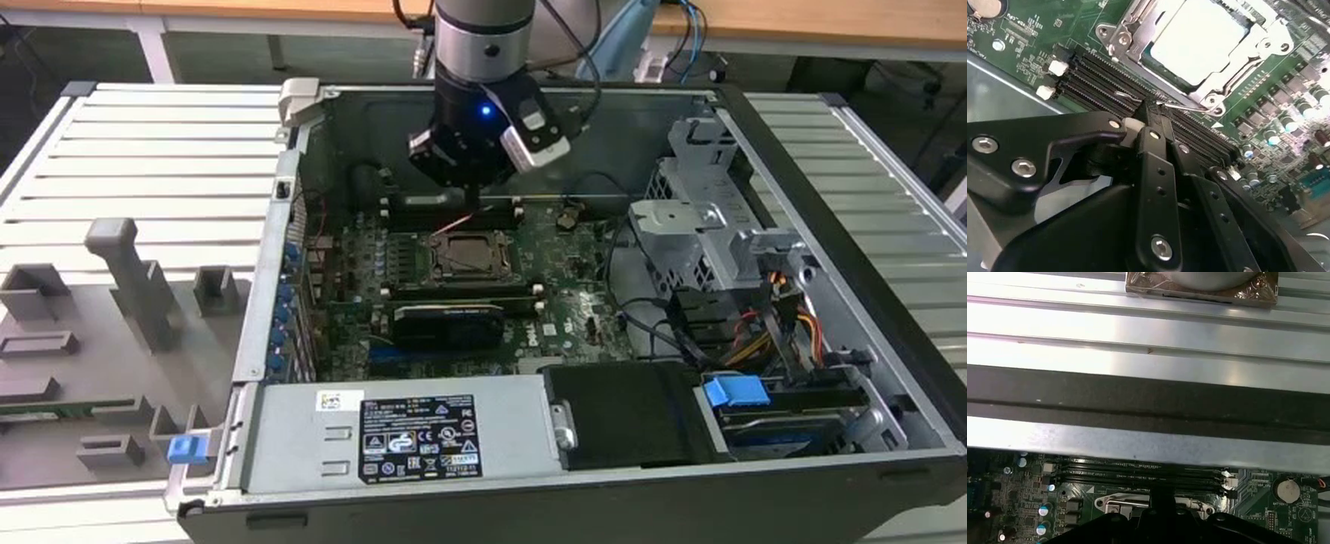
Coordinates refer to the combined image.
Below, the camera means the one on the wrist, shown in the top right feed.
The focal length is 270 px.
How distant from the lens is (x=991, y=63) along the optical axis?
0.17 metres

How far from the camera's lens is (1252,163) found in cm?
22.0

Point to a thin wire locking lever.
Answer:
(1186, 108)

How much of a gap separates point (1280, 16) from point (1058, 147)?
0.466 feet

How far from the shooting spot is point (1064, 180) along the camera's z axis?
0.10 metres

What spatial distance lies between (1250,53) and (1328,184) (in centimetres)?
12.9

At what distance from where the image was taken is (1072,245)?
0.199 feet

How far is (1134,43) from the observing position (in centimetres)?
15.8

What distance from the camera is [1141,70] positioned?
0.17 metres

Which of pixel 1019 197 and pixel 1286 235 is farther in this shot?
pixel 1286 235

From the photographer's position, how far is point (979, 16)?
0.15 metres

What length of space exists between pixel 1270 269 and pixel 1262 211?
0.92 inches

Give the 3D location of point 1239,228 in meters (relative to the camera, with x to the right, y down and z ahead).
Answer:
(0.027, 0.028, 0.084)

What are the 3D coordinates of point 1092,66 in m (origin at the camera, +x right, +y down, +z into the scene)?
(-0.036, -0.045, 0.171)

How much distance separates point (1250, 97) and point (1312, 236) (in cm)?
11.7

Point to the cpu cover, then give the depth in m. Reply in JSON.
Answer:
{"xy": [1120, 37], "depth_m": 0.158}

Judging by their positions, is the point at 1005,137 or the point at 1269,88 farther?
the point at 1269,88

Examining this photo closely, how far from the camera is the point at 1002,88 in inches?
6.77

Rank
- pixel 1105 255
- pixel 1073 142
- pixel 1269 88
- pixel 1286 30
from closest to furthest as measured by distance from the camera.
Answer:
1. pixel 1105 255
2. pixel 1073 142
3. pixel 1286 30
4. pixel 1269 88
